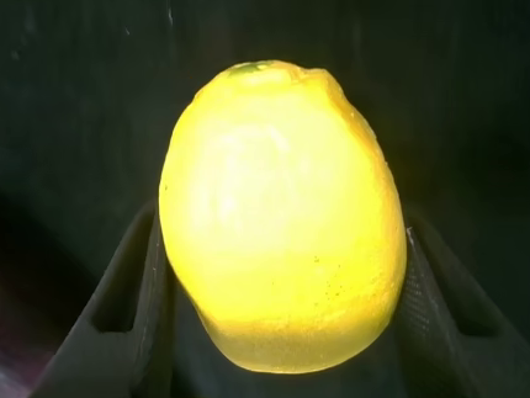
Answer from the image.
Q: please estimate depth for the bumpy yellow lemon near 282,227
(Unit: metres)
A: The camera is 0.088 metres from the bumpy yellow lemon near 282,227.
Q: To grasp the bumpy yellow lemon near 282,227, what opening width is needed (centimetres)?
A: Roughly 5.7 centimetres.
